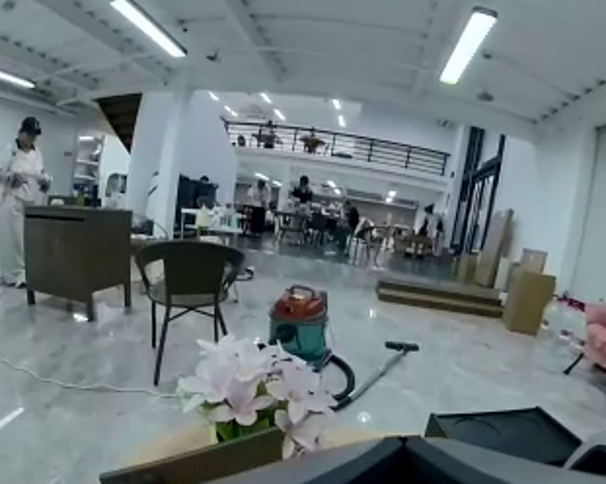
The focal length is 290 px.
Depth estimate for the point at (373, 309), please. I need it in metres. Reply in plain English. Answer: That's 3.02 m.
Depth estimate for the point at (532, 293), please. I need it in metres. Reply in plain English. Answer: That's 2.50 m.
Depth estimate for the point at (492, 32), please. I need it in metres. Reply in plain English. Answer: That's 2.16 m.
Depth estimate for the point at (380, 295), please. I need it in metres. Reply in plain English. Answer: That's 3.61 m.
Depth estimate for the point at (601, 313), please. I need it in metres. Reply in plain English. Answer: That's 1.37 m.
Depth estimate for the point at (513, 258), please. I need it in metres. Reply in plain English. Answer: That's 3.57 m.
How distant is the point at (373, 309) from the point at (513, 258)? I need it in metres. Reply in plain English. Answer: It comes to 2.44 m.
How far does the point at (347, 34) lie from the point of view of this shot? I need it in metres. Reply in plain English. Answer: About 2.97 m from the camera.
